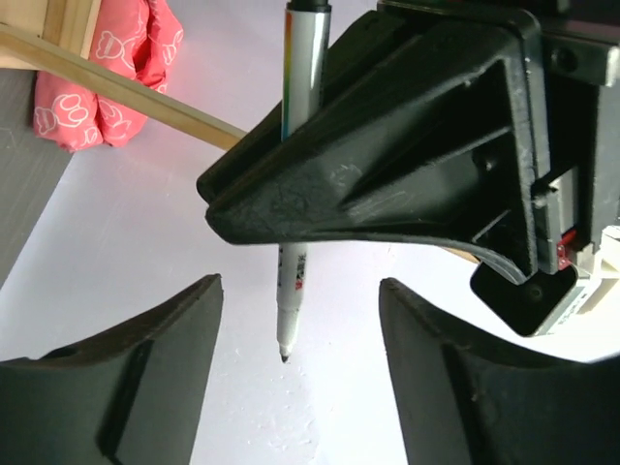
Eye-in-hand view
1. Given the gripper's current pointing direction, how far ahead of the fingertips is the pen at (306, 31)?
I'd say 1.1 centimeters.
